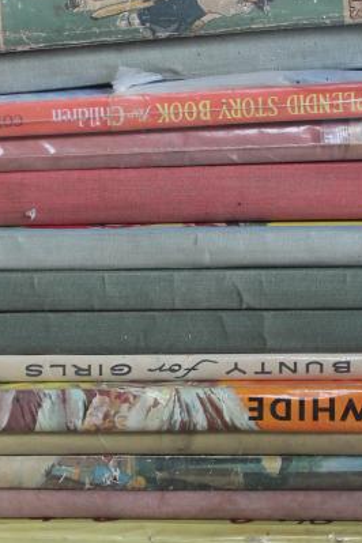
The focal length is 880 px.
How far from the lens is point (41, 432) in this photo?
675mm

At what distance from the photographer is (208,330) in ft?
2.17

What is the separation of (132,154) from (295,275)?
147 millimetres

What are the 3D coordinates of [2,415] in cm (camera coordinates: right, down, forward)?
(-14, 11, 67)

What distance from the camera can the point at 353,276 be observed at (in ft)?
2.13

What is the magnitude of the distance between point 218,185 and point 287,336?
0.12 metres

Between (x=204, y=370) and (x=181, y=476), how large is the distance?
0.09 m

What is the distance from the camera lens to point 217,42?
63cm

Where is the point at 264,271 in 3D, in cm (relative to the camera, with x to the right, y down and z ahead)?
(6, 0, 65)

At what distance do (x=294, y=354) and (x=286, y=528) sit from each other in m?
0.13

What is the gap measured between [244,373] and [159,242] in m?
0.12

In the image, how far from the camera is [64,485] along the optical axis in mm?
687

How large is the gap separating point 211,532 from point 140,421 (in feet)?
0.33

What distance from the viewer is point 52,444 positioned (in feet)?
2.23

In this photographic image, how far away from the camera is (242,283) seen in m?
0.65

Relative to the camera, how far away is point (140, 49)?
630mm

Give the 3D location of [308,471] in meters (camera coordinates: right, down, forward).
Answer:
(0.09, 0.15, 0.68)

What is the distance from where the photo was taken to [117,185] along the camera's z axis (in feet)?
2.11
